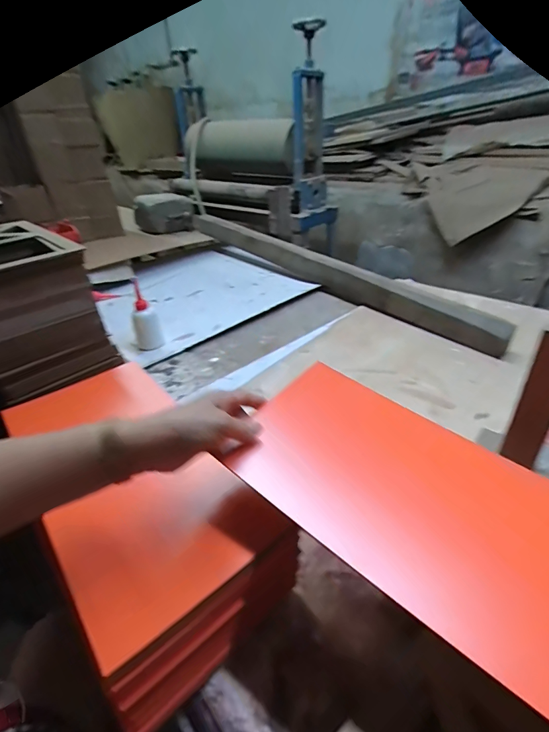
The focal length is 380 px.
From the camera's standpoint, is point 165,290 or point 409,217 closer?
point 165,290

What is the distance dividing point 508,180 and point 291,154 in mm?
863

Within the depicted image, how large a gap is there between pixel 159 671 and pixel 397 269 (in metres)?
1.87

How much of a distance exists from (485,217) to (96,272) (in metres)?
1.51

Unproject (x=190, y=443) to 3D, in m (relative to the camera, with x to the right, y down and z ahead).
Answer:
(-0.073, 0.067, 0.327)

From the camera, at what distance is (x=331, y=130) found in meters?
1.60

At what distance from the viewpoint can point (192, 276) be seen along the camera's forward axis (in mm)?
1335

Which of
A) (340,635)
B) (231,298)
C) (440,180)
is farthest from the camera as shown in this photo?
(440,180)

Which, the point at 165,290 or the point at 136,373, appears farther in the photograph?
the point at 165,290

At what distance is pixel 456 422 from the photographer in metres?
0.67

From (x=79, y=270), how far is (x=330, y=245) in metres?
1.38

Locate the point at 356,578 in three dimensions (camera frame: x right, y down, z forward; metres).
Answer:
(0.097, 0.252, 0.446)

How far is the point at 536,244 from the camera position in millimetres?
1492

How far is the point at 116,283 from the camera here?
1.28 m

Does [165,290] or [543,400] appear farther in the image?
[165,290]

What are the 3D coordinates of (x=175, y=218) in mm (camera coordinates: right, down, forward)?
(-434, -646, 1652)

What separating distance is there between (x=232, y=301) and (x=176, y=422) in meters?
0.85

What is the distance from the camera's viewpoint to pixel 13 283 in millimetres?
582

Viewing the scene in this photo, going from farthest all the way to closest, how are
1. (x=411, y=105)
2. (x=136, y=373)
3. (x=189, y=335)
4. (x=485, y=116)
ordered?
1. (x=411, y=105)
2. (x=485, y=116)
3. (x=189, y=335)
4. (x=136, y=373)

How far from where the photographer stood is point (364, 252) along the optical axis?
6.492 feet

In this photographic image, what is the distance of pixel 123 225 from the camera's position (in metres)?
1.74

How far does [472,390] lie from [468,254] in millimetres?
1148

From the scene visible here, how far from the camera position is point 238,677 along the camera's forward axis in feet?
1.22
